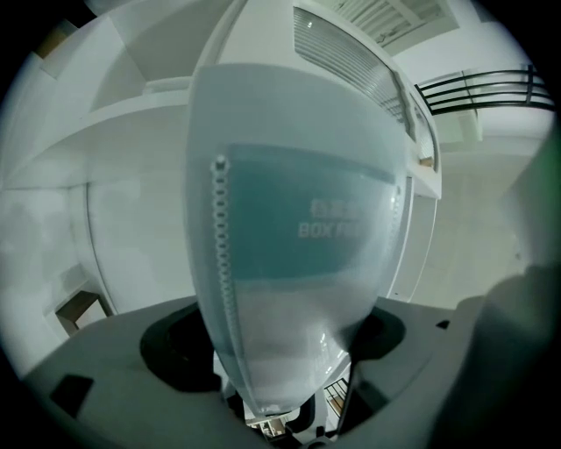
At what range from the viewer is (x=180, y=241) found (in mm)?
287

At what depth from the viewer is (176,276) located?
0.969 feet

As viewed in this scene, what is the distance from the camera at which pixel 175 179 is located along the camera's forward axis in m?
0.256

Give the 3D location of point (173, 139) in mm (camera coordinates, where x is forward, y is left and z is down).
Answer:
(234, 257, -207)

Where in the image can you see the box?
[298,262]

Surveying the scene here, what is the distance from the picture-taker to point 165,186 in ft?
0.820

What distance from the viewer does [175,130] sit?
230 millimetres

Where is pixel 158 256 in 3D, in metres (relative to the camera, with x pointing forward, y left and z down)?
(0.270, 0.318, 0.081)

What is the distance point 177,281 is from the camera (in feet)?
0.978

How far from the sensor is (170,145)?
234mm

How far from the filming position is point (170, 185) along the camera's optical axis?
0.836 ft
